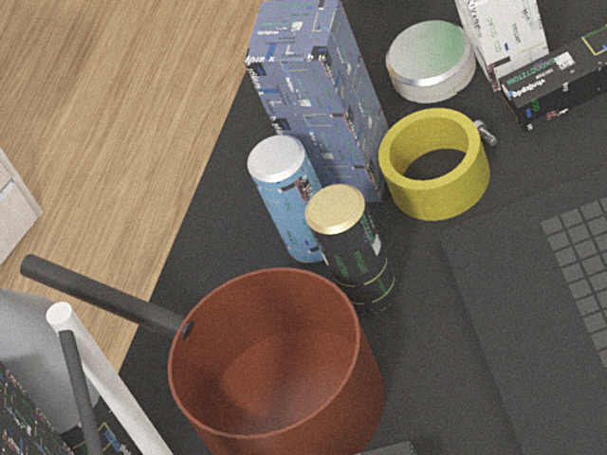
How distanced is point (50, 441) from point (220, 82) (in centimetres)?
165.7

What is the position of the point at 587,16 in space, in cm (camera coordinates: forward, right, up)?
(171.3, 28.1, 20.9)

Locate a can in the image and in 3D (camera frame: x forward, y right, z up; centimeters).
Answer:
(431, 62), at (168.7, 12.4, 16.1)

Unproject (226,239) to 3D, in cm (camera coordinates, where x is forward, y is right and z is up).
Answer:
(167.3, -7.5, -1.1)

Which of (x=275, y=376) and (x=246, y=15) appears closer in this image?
(x=275, y=376)

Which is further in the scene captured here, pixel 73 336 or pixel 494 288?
pixel 494 288

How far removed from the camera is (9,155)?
2.975m

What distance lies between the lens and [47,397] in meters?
1.358

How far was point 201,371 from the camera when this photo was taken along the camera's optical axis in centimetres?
154.1

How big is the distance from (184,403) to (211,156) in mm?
342

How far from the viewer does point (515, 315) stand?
151.3 cm

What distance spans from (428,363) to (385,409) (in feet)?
0.188

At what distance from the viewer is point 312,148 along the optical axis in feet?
5.242

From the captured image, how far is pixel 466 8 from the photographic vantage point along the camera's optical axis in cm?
162.7

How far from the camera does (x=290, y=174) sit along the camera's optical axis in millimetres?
1524

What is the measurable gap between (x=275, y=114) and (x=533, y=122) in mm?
255

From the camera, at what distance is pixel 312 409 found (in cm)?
152.4

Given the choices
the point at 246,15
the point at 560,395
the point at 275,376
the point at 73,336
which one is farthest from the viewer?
the point at 246,15
